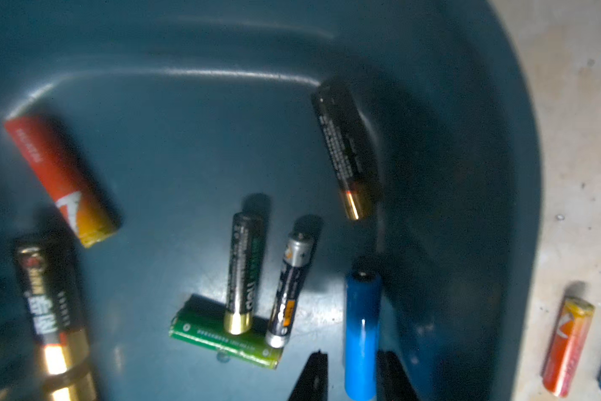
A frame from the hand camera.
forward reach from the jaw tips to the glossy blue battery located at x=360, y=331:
1.6 centimeters
